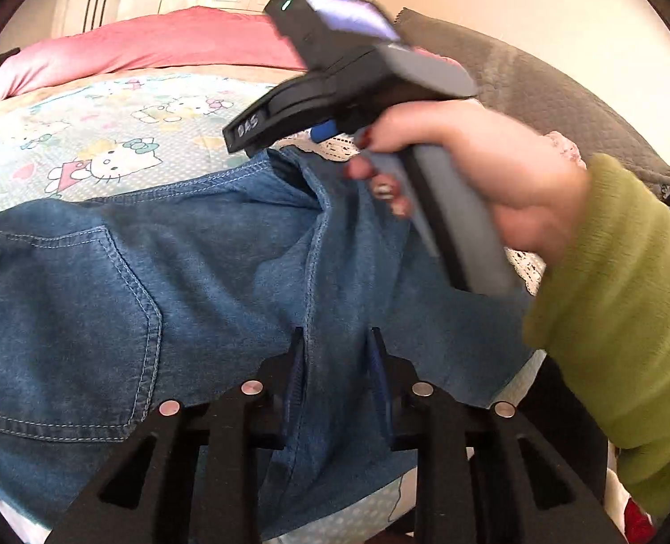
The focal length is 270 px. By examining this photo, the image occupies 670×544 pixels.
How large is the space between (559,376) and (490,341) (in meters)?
0.13

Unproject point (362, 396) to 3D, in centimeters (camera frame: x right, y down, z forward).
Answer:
(1.3, 5.6, 11.5)

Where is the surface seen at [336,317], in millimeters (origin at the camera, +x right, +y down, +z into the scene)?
(1, 22, 131)

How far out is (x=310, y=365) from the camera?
0.11 metres

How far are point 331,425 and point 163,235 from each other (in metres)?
0.13

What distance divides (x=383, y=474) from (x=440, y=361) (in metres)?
0.07

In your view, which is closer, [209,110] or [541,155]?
[541,155]

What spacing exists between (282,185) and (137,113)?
259mm

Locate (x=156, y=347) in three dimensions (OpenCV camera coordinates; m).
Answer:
(-0.076, 0.032, 0.096)

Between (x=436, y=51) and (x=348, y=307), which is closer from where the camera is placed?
(x=348, y=307)

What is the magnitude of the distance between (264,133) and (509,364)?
22.1 centimetres

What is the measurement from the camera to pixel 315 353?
115mm

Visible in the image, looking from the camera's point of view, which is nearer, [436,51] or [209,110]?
[209,110]

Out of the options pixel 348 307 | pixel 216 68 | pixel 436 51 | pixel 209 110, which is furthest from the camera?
pixel 436 51

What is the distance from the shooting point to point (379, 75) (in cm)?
8.5

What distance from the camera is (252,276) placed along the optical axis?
0.14 m

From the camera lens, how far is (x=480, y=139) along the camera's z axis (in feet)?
0.31

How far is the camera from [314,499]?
0.276ft

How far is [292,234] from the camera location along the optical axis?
6.56 inches

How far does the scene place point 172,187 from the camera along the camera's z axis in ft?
0.50

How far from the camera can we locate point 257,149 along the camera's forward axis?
15.5 cm

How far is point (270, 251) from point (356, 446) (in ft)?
0.37

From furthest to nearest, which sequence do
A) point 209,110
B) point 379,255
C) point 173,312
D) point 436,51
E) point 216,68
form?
1. point 436,51
2. point 216,68
3. point 209,110
4. point 379,255
5. point 173,312
